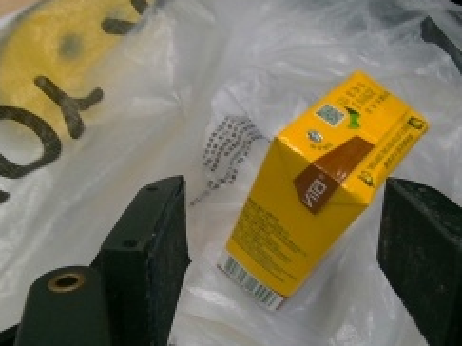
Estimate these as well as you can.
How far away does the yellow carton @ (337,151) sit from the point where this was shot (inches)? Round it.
6 inches
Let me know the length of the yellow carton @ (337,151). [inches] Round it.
5 inches
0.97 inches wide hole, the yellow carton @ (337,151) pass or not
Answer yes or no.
No
